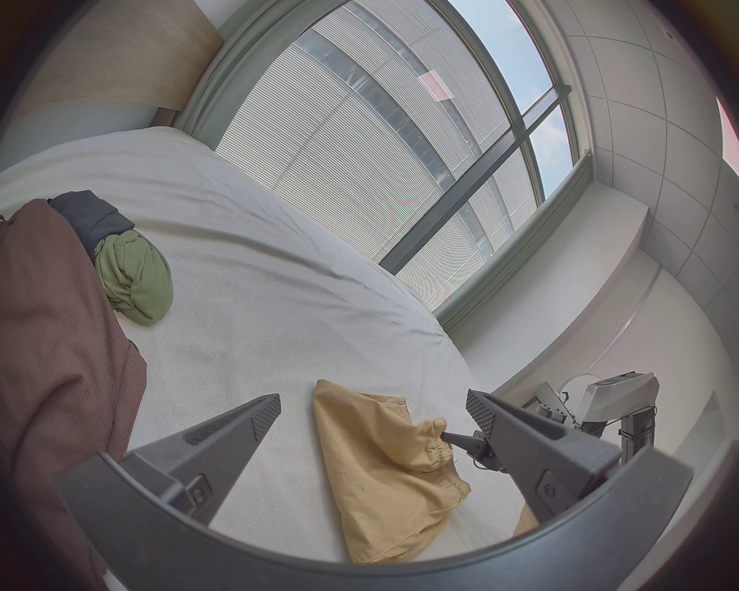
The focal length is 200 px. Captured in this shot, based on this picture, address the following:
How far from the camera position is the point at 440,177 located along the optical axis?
4.139 ft

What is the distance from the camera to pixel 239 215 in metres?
0.469

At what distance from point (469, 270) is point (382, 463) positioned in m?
1.872

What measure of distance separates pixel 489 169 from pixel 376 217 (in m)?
0.925

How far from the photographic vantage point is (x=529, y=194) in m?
1.504

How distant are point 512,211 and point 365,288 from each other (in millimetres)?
1713

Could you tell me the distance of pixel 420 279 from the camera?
166.0 cm

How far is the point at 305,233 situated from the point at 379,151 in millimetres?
761

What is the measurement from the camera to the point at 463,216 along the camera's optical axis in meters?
1.412

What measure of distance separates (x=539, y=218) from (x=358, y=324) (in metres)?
2.044

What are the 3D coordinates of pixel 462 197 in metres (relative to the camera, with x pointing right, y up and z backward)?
(0.666, 0.702, -1.260)

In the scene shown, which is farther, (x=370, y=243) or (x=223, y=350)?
(x=370, y=243)

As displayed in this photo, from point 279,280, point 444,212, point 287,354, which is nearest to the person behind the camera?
point 287,354

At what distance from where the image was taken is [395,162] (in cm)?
111.2

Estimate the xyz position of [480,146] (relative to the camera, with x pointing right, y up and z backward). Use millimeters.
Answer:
(840, 1136, -1175)

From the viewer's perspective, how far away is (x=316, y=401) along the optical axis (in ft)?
0.820

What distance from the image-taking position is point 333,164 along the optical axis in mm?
1013

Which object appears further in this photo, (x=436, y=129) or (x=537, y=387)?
(x=537, y=387)

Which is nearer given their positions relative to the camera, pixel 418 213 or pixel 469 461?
pixel 469 461

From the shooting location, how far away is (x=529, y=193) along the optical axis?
1499 mm

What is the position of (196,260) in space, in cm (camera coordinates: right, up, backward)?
(-29.3, 6.0, -26.8)

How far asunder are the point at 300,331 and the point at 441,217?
131.6 centimetres

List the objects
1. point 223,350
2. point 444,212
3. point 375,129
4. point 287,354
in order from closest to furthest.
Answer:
point 223,350
point 287,354
point 375,129
point 444,212
